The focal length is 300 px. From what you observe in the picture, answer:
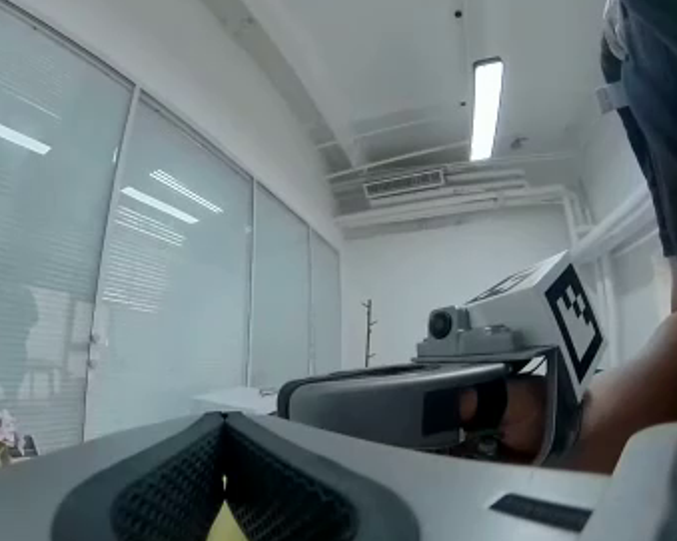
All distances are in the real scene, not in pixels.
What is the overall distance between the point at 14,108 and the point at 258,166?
1483mm

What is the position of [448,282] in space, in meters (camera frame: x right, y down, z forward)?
(1.126, 0.120, 3.247)

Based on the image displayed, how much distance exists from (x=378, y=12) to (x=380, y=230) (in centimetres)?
215.2

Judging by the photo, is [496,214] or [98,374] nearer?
[98,374]

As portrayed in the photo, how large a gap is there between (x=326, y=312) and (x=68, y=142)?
2489 millimetres

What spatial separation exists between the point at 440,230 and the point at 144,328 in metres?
3.064

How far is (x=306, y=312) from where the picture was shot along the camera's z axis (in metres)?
2.476

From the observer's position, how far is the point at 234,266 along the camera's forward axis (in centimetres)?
161.4

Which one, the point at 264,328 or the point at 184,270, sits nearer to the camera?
the point at 184,270

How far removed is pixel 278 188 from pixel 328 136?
3.505ft

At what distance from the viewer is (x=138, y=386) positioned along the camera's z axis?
3.127ft

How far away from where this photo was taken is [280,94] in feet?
7.636

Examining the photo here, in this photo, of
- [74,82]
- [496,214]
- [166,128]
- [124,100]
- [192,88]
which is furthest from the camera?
[496,214]

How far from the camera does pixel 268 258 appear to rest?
1.964 meters

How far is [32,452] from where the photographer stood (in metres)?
0.457

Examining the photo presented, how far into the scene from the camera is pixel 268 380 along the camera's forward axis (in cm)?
189.1

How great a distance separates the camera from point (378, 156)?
3.179 meters

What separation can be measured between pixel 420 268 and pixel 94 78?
3.169 meters

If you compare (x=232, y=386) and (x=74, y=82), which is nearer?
(x=74, y=82)

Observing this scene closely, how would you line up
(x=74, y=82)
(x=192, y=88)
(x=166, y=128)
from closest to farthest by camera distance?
1. (x=74, y=82)
2. (x=166, y=128)
3. (x=192, y=88)

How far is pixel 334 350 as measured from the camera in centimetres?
307.4

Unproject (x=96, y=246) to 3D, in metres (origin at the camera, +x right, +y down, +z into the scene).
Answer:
(-0.835, -0.088, 0.827)

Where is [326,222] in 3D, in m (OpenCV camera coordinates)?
(-0.108, -0.472, 3.031)
